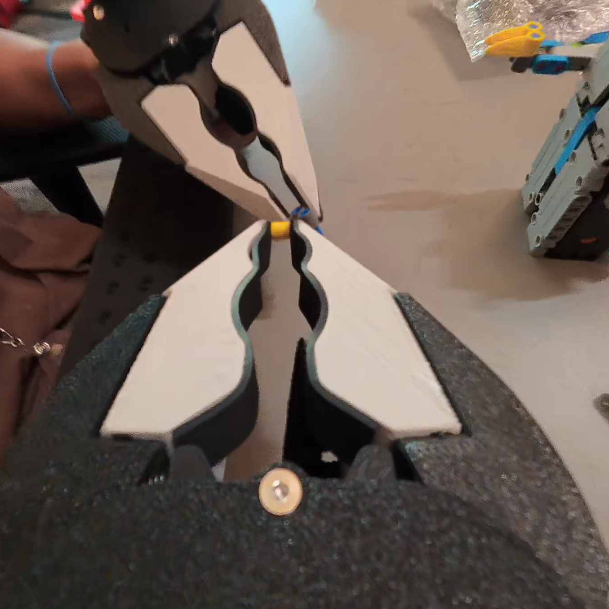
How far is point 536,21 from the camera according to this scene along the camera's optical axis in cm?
26.7

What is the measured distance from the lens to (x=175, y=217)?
0.823 feet

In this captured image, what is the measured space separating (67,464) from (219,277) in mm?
53

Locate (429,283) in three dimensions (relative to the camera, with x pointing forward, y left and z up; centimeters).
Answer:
(22.6, -7.5, 1.4)

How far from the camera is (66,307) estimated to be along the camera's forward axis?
0.893ft

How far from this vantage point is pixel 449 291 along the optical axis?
222 millimetres

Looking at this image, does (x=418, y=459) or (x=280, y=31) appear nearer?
(x=418, y=459)

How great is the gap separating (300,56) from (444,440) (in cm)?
39.4

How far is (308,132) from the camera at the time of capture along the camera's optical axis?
296 mm

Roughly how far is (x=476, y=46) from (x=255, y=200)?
0.26 m

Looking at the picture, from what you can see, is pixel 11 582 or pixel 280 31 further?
pixel 280 31

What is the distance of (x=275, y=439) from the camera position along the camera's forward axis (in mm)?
202

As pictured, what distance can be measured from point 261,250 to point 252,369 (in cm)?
5.0

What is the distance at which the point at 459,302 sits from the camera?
0.718 feet

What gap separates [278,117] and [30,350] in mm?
232

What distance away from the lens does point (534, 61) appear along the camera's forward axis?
0.17 m

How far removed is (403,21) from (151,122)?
12.66 inches

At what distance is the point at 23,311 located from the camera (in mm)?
258

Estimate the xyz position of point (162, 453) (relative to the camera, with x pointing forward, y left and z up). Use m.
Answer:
(0.063, 0.024, -0.025)

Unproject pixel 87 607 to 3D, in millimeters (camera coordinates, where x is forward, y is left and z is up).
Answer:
(45, 25, -34)
